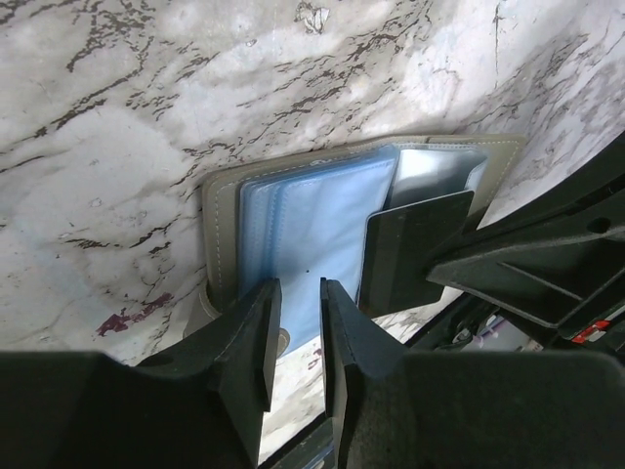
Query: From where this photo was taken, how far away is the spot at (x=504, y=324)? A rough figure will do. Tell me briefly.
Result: Roughly 0.53 m.
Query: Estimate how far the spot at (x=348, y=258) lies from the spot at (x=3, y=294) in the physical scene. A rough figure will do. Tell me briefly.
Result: Looks like 0.12 m.
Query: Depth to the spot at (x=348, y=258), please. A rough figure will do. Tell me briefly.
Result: The camera is 0.17 m from the spot at (x=348, y=258).
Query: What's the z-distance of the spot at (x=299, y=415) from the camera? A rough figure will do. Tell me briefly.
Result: Estimated at 0.28 m.
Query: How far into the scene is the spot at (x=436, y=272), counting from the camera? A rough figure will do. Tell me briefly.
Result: Around 0.20 m.
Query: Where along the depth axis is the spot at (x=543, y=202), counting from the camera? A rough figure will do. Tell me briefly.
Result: Close to 0.20 m.
